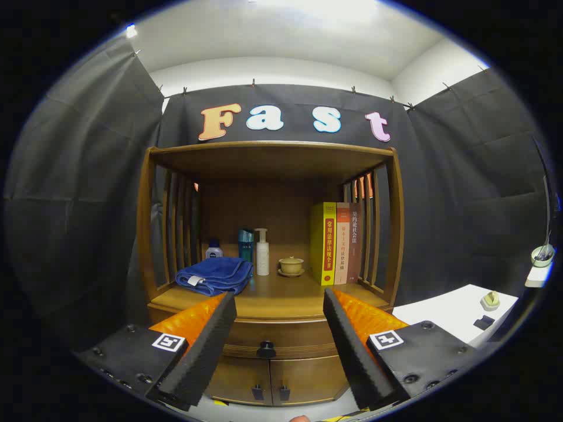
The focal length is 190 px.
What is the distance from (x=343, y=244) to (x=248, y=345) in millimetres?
400

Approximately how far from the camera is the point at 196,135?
103.9 centimetres

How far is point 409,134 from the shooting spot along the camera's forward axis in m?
1.11

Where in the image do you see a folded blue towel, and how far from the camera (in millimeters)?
(215, 275), 447 millimeters

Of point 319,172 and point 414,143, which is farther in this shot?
point 414,143

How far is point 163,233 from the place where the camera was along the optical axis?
0.47 meters

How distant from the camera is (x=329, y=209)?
537 mm

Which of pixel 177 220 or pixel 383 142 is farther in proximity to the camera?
pixel 383 142

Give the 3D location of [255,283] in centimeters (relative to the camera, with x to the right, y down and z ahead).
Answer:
(-7.7, 24.9, 53.7)

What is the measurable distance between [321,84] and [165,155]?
1404 mm

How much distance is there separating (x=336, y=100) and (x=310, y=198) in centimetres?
98.3

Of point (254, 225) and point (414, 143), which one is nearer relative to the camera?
point (254, 225)

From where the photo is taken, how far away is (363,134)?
3.579 ft

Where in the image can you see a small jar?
[214,251]

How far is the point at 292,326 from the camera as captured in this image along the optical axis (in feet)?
1.06

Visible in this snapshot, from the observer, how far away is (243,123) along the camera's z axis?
106.2 cm

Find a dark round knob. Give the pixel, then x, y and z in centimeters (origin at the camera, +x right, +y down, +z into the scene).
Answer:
[266, 350], at (-3.3, 35.2, 31.6)

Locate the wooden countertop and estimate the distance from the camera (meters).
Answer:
[281,295], 0.441 meters

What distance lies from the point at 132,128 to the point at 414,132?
6.410 feet

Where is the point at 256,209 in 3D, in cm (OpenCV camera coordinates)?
(-9.5, -0.7, 72.9)

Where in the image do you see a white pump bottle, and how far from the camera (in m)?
[262,252], 0.644 m

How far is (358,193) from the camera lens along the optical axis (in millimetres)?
567

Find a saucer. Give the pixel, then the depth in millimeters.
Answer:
(291, 274), 591 millimeters
